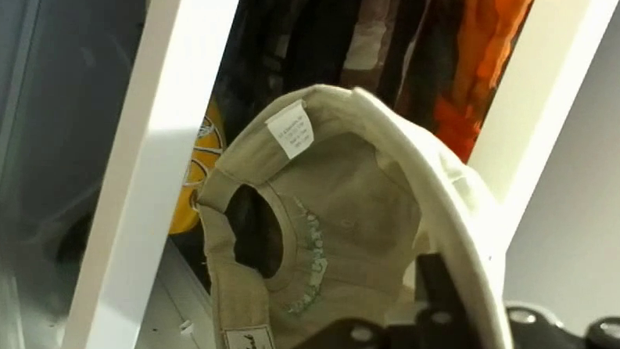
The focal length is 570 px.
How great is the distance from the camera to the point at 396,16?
43.9 cm

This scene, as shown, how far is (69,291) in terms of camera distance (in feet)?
1.69

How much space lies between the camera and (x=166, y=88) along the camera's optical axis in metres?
0.20

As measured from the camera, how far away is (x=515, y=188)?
0.971 ft

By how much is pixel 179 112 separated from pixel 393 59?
26.3 cm

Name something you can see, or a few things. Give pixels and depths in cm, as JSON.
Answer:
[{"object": "white tag", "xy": [290, 129], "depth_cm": 19.4}]

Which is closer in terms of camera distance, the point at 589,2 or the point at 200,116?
the point at 200,116

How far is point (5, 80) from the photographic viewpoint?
2.225 ft

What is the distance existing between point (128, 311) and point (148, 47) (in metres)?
0.10

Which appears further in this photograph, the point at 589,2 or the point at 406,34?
the point at 406,34

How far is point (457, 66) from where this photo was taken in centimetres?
37.6

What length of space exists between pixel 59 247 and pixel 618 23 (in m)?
0.55

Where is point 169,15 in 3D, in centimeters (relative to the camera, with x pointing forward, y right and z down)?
(19.8, -4.6, -5.2)

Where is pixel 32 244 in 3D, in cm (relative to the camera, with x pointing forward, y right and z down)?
(49.8, -23.4, 6.0)

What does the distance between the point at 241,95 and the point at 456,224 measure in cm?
51.0

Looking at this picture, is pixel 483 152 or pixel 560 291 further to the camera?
pixel 560 291

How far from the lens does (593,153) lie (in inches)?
21.01

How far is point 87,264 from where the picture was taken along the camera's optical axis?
9.04 inches
